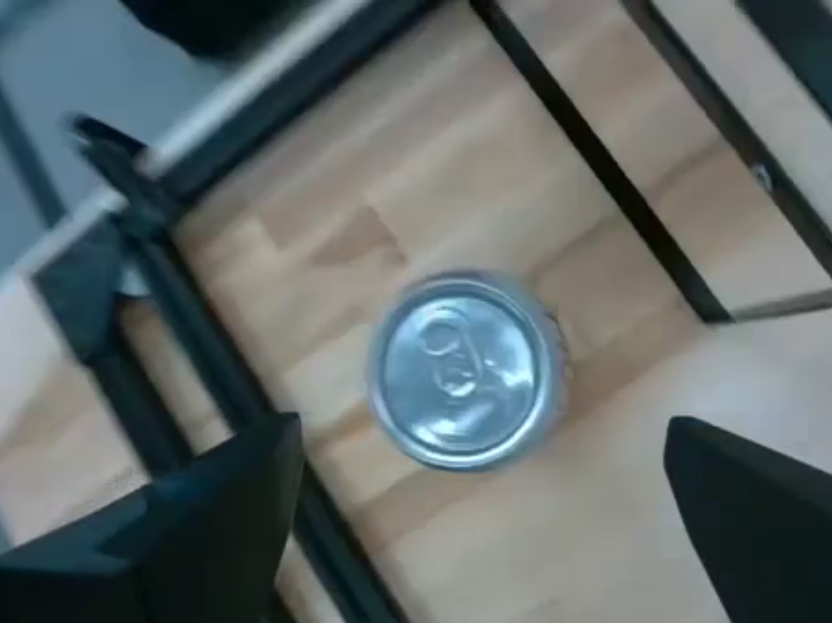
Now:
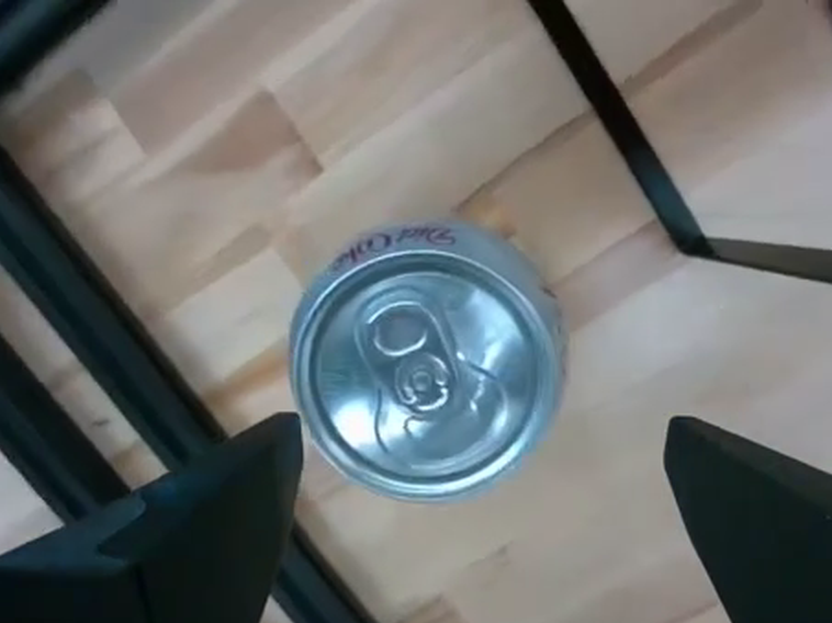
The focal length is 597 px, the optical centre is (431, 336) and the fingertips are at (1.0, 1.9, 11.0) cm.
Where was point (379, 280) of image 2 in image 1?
[428, 303]
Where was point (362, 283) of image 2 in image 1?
[416, 305]
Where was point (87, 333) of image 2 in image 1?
[224, 389]
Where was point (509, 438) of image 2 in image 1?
[519, 422]
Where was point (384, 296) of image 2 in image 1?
[430, 313]
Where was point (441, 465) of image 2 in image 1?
[469, 443]
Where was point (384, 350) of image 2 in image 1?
[428, 350]
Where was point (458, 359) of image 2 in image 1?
[481, 360]
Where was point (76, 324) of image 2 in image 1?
[217, 382]
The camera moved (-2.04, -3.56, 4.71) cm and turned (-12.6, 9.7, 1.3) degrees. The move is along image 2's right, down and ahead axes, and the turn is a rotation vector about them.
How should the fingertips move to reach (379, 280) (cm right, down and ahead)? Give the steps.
Match in image 1: (428, 303)
Lens distortion: small
With the camera's turn undone = (428, 303) rotated by (12.6, -9.7, -1.3) degrees = (321, 167)
Disparity in y = 167 - 280 = -113 px
Pixels from centre = 167 - 336 = -169 px
Depth = (focal length * move down - pixels from centre * move ahead) / disparity = (597 * (-3.56) - (-169) * 4.71) / (-113) = (-2125.32 - (-795.99)) / (-113) = -1329.33 / (-113) = 11.8 cm
Right of the camera = (x - centre x) * depth / focal length = (379 - 431) * 11.8 / 597 = -1.0 cm
Down from the camera = (y - centre y) * depth / focal length = (280 - 336) * 11.8 / 597 = -1.1 cm
From the fingertips = (right, down, depth) - fingertips = (-1.0, -1.1, 11.8) - (1.0, 1.9, 11.0) = (-2.0, -3.0, 0.8) cm
Between the fingers? no
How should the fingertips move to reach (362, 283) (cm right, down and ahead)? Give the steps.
Match in image 1: (416, 305)
Lens distortion: small
With the camera's turn undone = (416, 305) rotated by (12.6, -9.7, -1.3) degrees = (308, 169)
Disparity in y = 169 - 283 = -114 px
Pixels from centre = 169 - 336 = -167 px
Depth = (focal length * move down - pixels from centre * move ahead) / disparity = (597 * (-3.56) - (-167) * 4.71) / (-114) = (-2125.32 - (-786.57)) / (-114) = -1338.75 / (-114) = 11.7 cm
Right of the camera = (x - centre x) * depth / focal length = (362 - 431) * 11.7 / 597 = -1.4 cm
Down from the camera = (y - centre y) * depth / focal length = (283 - 336) * 11.7 / 597 = -1.0 cm
From the fingertips = (right, down, depth) - fingertips = (-1.4, -1.0, 11.7) - (1.0, 1.9, 11.0) = (-2.4, -2.9, 0.7) cm
Between the fingers? no
